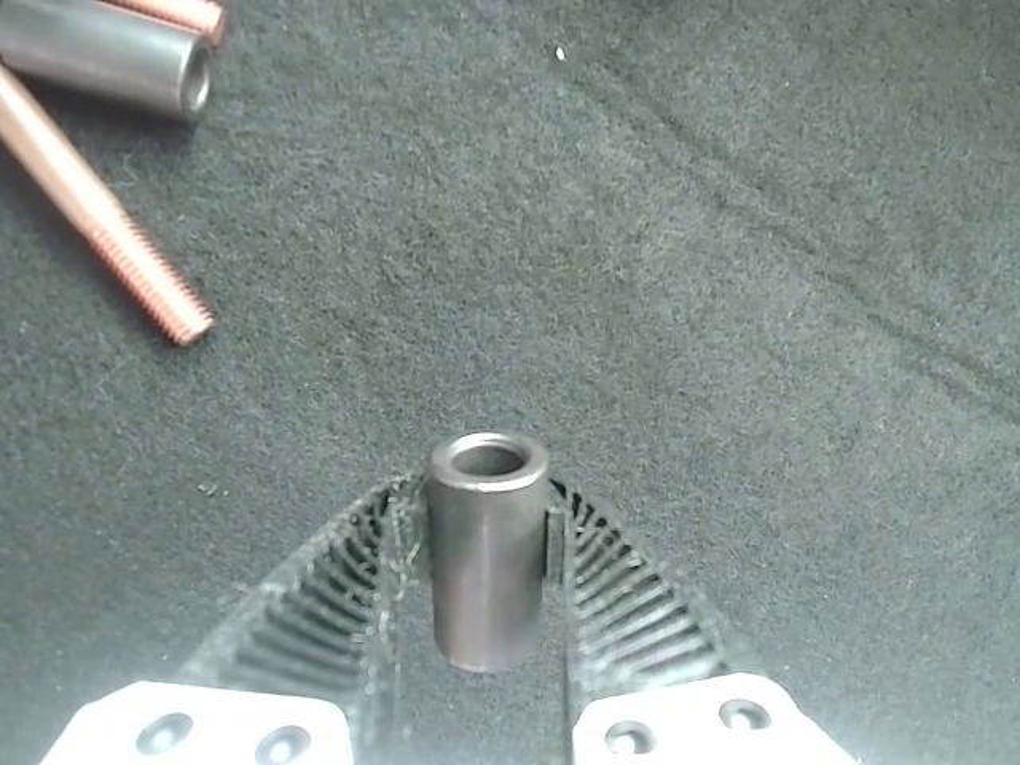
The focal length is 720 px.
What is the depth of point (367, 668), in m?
0.087
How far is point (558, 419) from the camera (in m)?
0.172
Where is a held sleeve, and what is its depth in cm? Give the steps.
Position in the image: (488, 558)
Edges: (485, 432), (493, 671)
Size in the image = sqrt((493 - 485)^2 + (671 - 432)^2) = 239 px
Real size: about 4.2 cm
Depth = focal length * real size / size in the image = 720 * 4.2 / 239 = 12.7 cm
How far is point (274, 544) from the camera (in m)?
0.160
